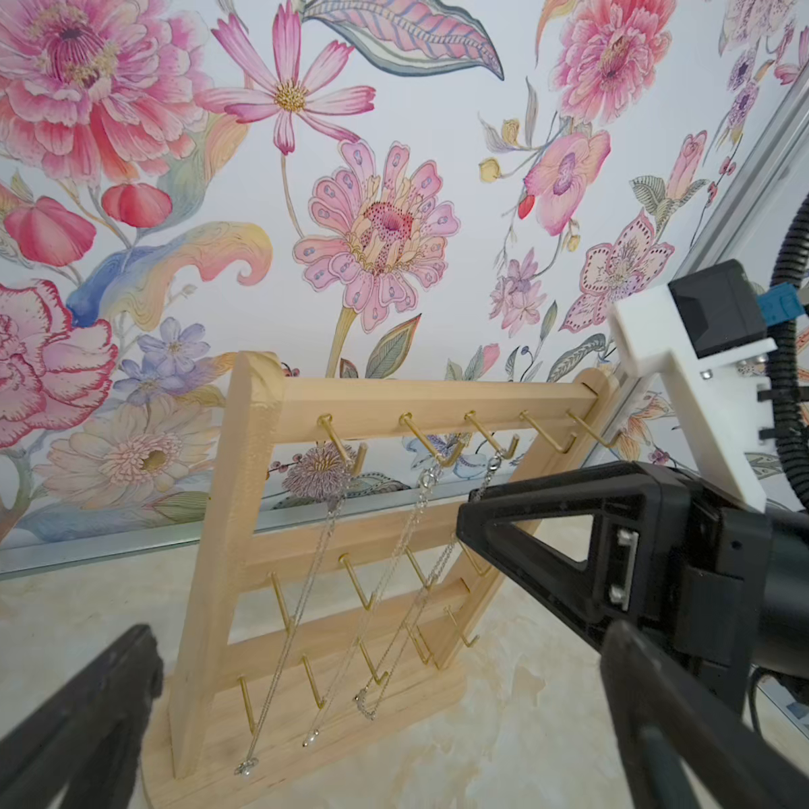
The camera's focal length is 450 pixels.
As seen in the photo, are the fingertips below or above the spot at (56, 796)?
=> The fingertips appear above the spot at (56, 796) in the photo.
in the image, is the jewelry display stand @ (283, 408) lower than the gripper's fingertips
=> No.
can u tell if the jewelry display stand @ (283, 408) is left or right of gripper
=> Left, as far as I can tell.
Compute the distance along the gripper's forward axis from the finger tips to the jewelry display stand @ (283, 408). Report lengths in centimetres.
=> About 8.6 centimetres.
